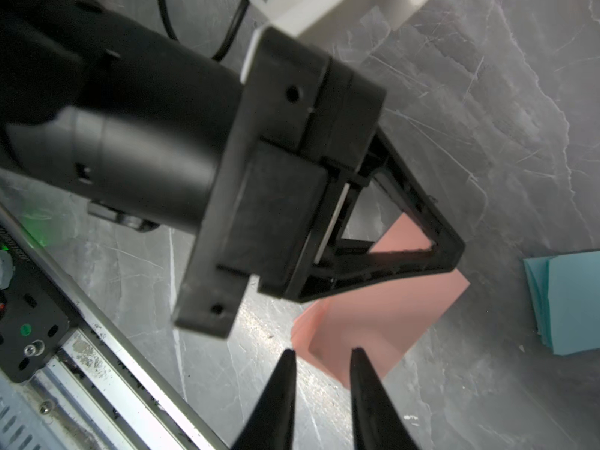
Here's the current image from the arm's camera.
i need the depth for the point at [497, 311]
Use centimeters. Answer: 21.7 cm
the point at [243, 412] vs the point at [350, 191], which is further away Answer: the point at [243, 412]
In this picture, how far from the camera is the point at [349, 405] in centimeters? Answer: 22.4 cm
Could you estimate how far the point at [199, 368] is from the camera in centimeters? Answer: 24.1 cm
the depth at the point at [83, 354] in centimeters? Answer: 25.2 cm
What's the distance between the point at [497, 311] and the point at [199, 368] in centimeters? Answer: 27.5 cm
